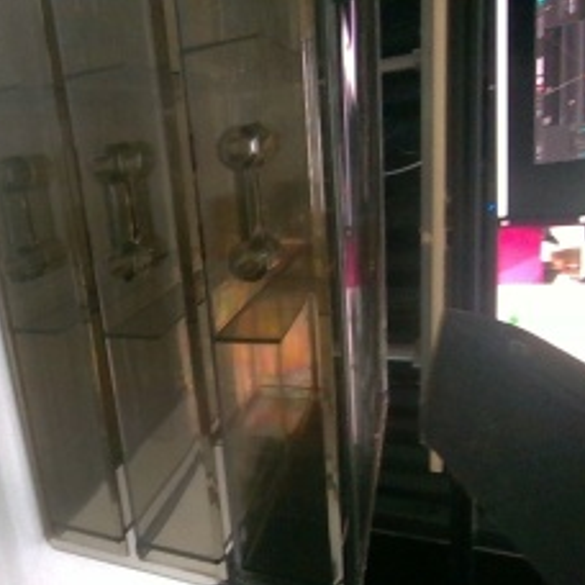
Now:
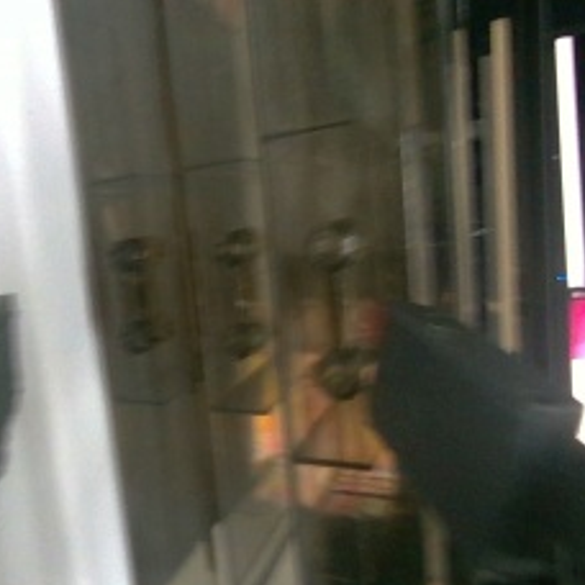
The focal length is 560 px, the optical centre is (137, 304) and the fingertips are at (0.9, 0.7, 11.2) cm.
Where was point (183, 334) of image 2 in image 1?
[75, 259]
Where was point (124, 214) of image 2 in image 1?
[3, 130]
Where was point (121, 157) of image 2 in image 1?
out of view
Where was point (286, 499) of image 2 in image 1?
[196, 424]
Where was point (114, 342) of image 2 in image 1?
[4, 270]
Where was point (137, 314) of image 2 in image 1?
[24, 239]
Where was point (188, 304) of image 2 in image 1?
[78, 227]
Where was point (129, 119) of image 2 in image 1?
[2, 22]
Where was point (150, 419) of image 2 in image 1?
[45, 349]
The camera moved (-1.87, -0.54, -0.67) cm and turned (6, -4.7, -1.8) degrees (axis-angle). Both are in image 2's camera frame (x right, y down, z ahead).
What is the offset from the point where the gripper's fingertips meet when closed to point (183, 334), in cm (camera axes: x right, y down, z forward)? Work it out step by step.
In image 1: (75, 259)
Lens distortion: small
With the camera's turn undone = (75, 259) rotated by (-6, 4.7, 1.8) degrees = (122, 317)
Shift in x = 122 − 183 = -61 px
Pixels from centre = 122 − 137 = -15 px
Depth = (focal length × move right − pixels from centre × move ahead) ÷ shift = (560 × (-1.87) − (-15) × (-0.67)) ÷ (-61) = (-1047.2 − 10.05) ÷ (-61) = -1057.25 ÷ (-61) = 17.3 cm
Right of the camera = (x − centre x) × depth ÷ focal length = (183 − 137) × 17.3 ÷ 560 = 1.4 cm
Down from the camera = (y − centre y) × depth ÷ focal length = (334 − 304) × 17.3 ÷ 560 = 0.9 cm
Offset = (right, down, depth) − fingertips = (1.4, 0.9, 17.3) − (0.9, 0.7, 11.2) = (0.5, 0.2, 6.1) cm
Between the fingers? no
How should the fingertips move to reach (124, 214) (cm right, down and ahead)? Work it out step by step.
In image 1: (3, 130)
Lens distortion: small
With the camera's turn undone = (3, 130) rotated by (-6, 4.7, 1.8) degrees = (58, 191)
Shift in x = 58 − 124 = -66 px
Pixels from centre = 58 − 137 = -79 px
Depth = (focal length × move right − pixels from centre × move ahead) ÷ shift = (560 × (-1.87) − (-79) × (-0.67)) ÷ (-66) = (-1047.2 − 52.93) ÷ (-66) = -1100.13 ÷ (-66) = 16.7 cm
Right of the camera = (x − centre x) × depth ÷ focal length = (124 − 137) × 16.7 ÷ 560 = -0.4 cm
Down from the camera = (y − centre y) × depth ÷ focal length = (214 − 304) × 16.7 ÷ 560 = -2.7 cm
Offset = (right, down, depth) − fingertips = (-0.4, -2.7, 16.7) − (0.9, 0.7, 11.2) = (-1.3, -3.4, 5.5) cm
Between the fingers? no
